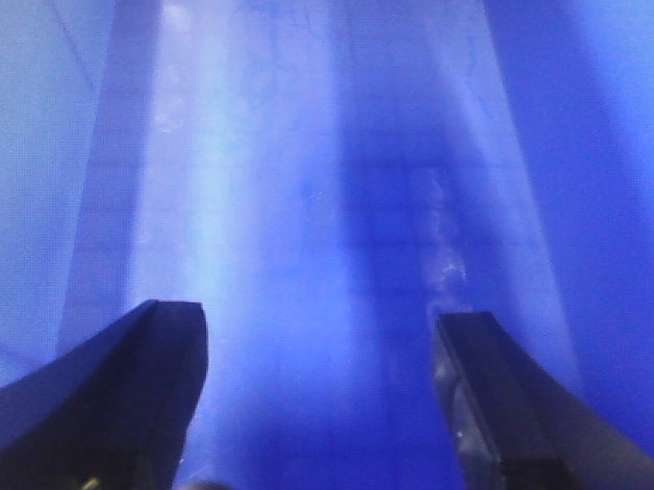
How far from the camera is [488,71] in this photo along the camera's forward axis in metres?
0.42

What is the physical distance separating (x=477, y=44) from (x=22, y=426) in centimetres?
44.3

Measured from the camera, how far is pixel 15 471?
0.06 metres

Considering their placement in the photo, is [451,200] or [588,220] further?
[451,200]

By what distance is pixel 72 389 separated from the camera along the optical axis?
0.07 m

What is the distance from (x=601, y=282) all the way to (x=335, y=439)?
17.5cm

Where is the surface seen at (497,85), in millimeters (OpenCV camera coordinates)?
(136, -128, 412)

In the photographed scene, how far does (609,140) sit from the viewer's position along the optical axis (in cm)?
29.3

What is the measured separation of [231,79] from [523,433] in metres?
0.36

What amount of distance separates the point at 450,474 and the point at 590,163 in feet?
0.64

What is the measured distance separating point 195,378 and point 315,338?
0.21m

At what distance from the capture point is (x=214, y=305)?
1.021 feet

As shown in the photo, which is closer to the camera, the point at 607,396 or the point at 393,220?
the point at 607,396

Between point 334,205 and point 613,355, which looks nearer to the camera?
point 613,355

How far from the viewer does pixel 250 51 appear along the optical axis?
1.304ft

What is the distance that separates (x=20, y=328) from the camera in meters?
0.25

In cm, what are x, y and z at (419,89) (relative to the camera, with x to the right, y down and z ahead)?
(7.2, -12.2, 40.2)

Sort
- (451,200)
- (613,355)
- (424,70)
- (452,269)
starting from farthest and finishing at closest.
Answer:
(424,70)
(451,200)
(452,269)
(613,355)

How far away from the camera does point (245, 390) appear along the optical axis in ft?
0.96

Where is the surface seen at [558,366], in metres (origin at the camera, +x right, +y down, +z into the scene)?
(0.140, 0.073, 0.321)

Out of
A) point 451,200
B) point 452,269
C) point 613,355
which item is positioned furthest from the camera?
point 451,200

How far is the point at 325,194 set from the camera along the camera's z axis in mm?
353

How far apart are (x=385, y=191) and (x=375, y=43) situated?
0.464 ft
